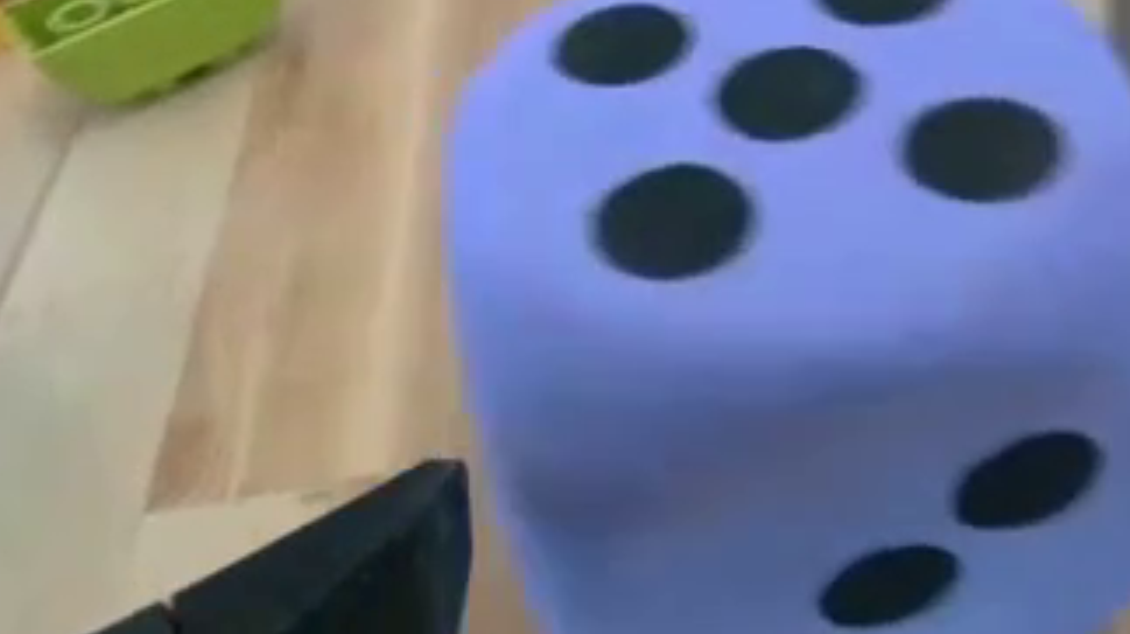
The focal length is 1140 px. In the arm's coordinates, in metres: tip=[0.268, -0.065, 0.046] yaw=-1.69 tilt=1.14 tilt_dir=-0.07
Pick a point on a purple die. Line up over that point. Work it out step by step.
Purple die: at (827, 243)
Where the gripper would land: (835, 578)
Gap right in the picture ≈ 0.002 m
Gap up in the picture ≈ 0.018 m
Picture right, in the arm's axes = (cos(yaw), sin(yaw)) = (cos(-1.69), sin(-1.69)) = (-0.119, -0.993)
Picture up, in the arm's axes = (-sin(yaw), cos(yaw)) = (0.993, -0.119)
Move = gap right × picture right + gap up × picture up = 0.002 × (-0.119, -0.993) + 0.018 × (0.993, -0.119) = (0.018, -0.004) m
Target = tip + move = (0.268, -0.065) + (0.018, -0.004) = (0.286, -0.069) m
Distance to move = √(0.018² + (-0.004)²) = 0.018 m
Lined up before the move (within 0.02 m)? 0.018 < 0.02, so yes
